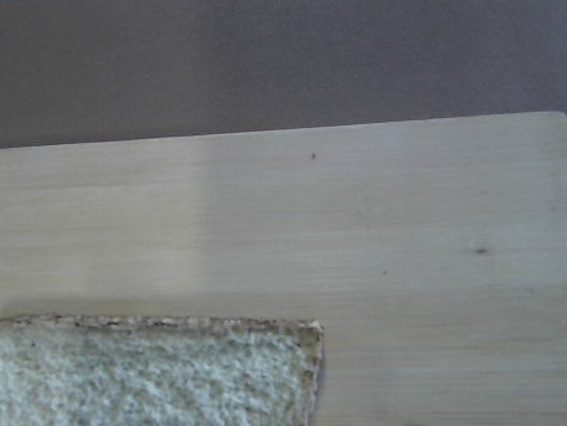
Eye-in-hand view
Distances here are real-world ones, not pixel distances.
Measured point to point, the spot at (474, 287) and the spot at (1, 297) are 160 millimetres apart.
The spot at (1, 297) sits 196 millimetres from the camera.
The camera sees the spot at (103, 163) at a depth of 202 millimetres.
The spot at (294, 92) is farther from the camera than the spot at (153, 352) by 32 millimetres.
